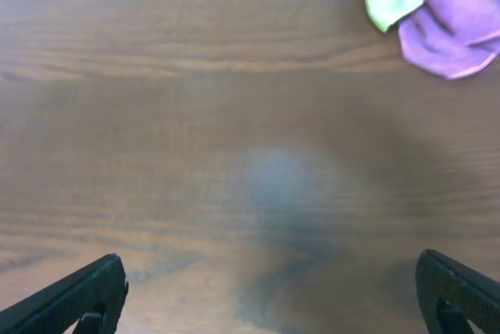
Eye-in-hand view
Looking at the gripper, is the fuzzy purple cloth @ <456, 32> off to its left or its right?
Right
wrist cam: the fuzzy purple cloth @ <456, 32> above or below the jaws' center line, how far
Answer in mm.
69 mm up
Give the along-axis distance from the fingertip plane to the fuzzy purple cloth @ <456, 32>. Answer in mm.
231 mm
